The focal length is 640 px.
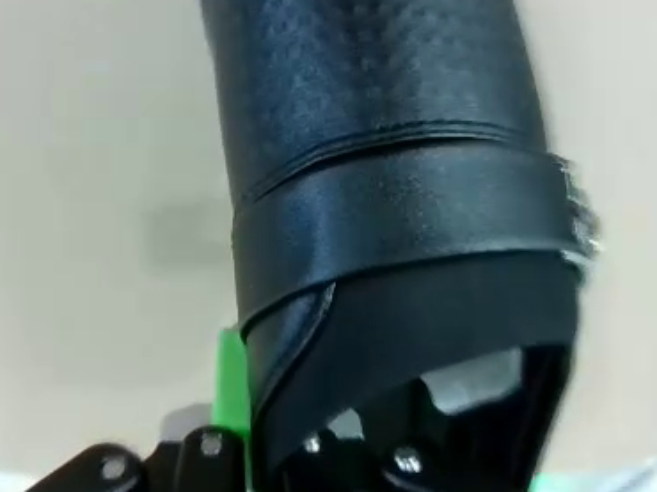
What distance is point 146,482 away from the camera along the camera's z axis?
0.10 m

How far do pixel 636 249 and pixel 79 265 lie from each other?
26.2 centimetres

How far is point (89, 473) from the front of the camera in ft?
0.31

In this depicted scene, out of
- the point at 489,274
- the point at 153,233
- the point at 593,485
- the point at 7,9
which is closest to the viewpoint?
the point at 489,274

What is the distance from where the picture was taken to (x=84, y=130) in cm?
24.1

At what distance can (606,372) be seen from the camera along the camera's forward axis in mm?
319

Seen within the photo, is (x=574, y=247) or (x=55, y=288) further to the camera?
(x=55, y=288)

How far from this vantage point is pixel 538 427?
119 mm

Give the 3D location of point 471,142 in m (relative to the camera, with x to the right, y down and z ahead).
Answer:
(0.024, -0.016, 0.102)

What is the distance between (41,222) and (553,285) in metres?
0.22

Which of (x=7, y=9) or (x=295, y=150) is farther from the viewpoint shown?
(x=7, y=9)

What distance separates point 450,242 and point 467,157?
15mm

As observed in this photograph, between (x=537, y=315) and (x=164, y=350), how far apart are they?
214mm

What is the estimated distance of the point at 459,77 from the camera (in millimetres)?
106

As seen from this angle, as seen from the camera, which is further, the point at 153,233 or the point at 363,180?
the point at 153,233

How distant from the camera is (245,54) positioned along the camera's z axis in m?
0.12

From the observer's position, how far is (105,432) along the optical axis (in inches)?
11.59

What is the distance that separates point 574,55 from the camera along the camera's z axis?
256 millimetres

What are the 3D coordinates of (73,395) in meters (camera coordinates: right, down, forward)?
(-0.119, 0.073, 0.285)

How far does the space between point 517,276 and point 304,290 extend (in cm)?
3.4

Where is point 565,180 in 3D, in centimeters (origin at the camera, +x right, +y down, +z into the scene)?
(4.2, -1.1, 10.9)

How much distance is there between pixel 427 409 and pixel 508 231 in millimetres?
40

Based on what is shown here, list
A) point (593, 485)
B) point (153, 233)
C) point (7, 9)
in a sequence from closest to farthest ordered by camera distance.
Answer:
point (7, 9)
point (153, 233)
point (593, 485)
